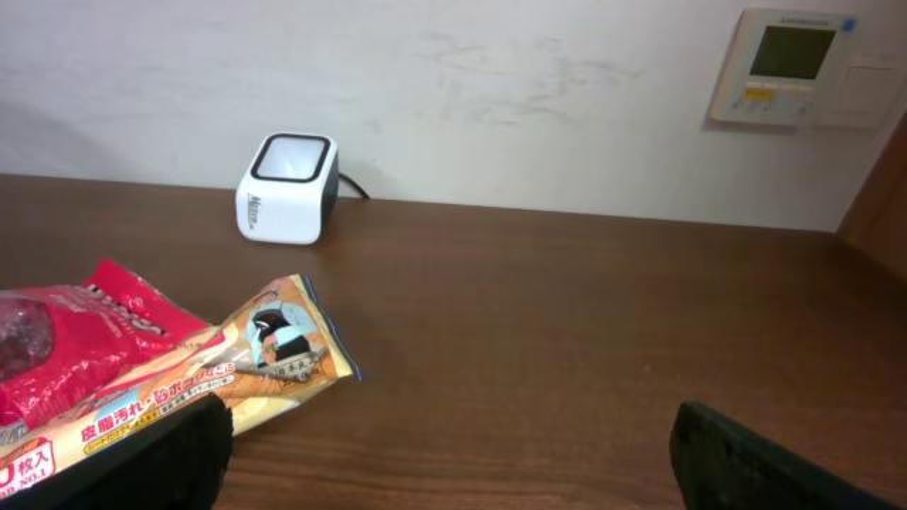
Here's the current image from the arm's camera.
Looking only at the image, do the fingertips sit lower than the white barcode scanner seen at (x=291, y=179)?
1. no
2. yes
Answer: 2.
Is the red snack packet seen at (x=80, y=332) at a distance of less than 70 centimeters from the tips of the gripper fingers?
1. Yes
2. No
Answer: 1.
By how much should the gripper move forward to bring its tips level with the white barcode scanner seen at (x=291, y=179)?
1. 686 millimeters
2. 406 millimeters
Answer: 2.
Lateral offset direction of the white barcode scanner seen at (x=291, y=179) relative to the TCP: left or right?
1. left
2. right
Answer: 1.
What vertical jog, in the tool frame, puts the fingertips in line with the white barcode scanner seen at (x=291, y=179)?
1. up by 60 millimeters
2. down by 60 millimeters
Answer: 2.
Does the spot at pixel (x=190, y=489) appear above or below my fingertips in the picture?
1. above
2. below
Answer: 2.
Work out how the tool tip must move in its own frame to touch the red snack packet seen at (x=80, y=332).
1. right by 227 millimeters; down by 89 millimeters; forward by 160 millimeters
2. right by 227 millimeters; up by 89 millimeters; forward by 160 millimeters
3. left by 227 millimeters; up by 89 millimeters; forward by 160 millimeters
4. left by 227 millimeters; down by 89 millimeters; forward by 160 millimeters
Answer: 4.
